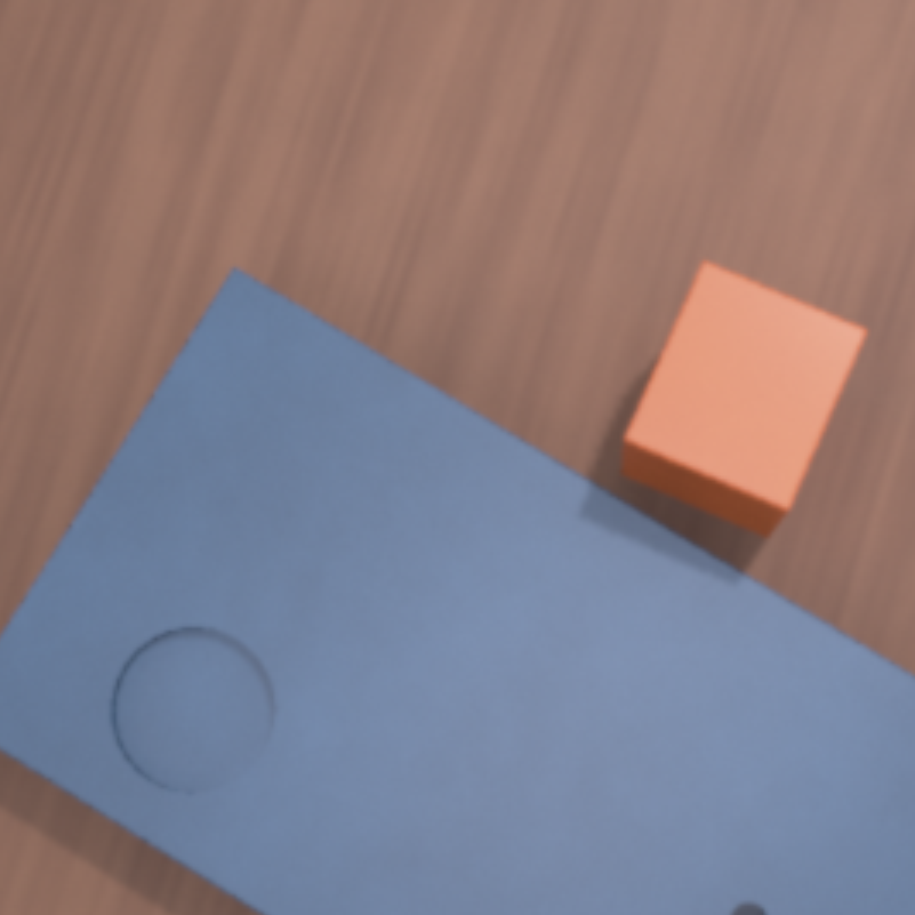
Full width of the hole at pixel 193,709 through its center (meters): 0.03
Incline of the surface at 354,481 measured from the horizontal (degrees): 0
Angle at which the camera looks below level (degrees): 80
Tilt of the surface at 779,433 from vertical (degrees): 90
